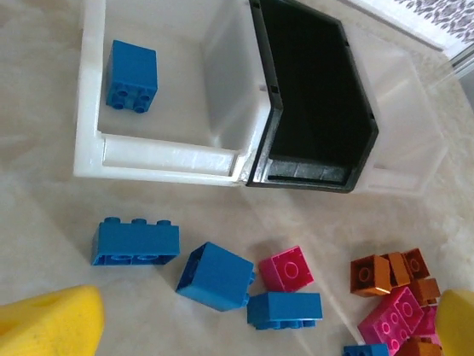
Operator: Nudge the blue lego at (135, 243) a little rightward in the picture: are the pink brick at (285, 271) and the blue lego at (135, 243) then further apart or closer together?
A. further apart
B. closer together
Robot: B
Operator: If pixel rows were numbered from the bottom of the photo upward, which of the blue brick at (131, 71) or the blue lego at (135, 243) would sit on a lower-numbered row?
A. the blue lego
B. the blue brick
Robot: A
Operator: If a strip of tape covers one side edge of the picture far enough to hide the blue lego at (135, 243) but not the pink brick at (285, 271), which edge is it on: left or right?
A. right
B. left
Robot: B
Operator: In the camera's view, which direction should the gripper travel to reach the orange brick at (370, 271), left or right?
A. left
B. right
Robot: B
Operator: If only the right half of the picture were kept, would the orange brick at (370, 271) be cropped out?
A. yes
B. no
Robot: B
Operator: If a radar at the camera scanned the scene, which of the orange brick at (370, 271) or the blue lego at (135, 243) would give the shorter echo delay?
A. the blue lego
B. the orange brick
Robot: A
